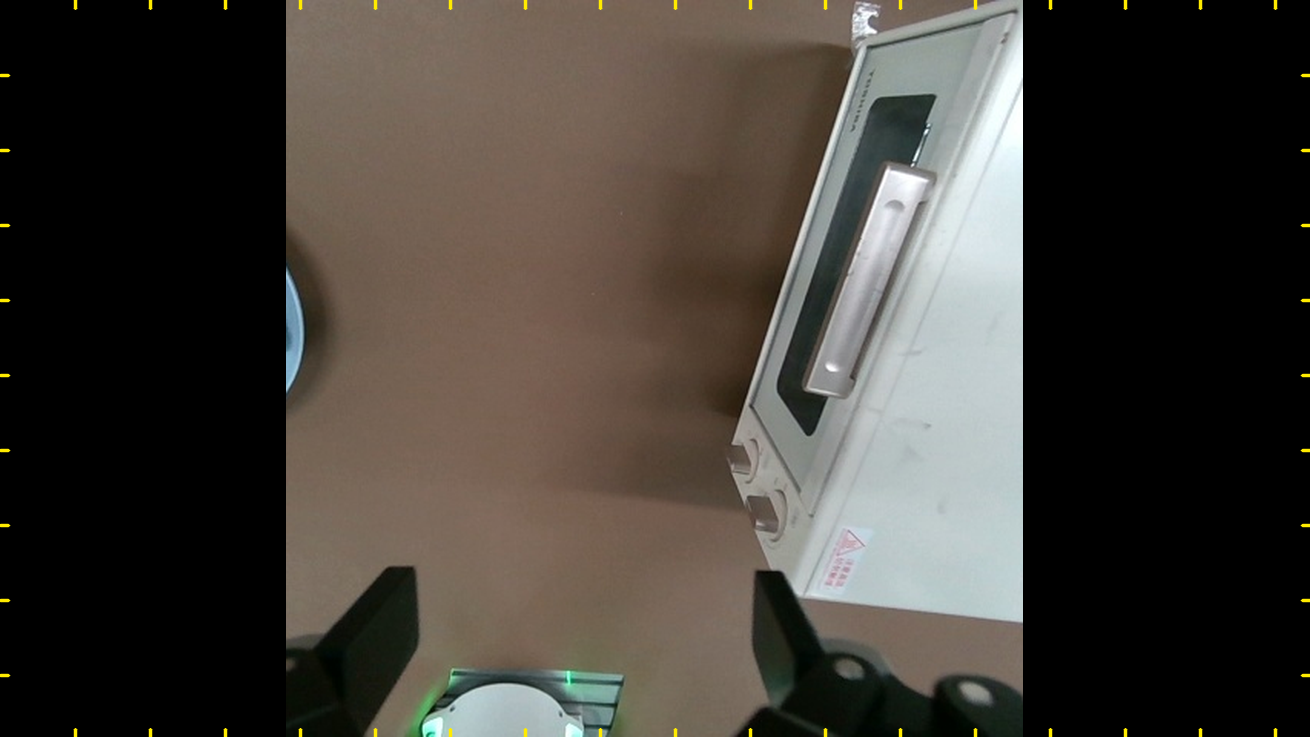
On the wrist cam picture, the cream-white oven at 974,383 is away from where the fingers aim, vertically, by 0.9 inches up.
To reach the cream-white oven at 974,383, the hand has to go right.
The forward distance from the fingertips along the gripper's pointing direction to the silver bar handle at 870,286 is 7.2 inches.
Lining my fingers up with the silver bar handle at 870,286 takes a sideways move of 5.5 inches right.
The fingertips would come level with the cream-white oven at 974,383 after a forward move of 7.3 inches.
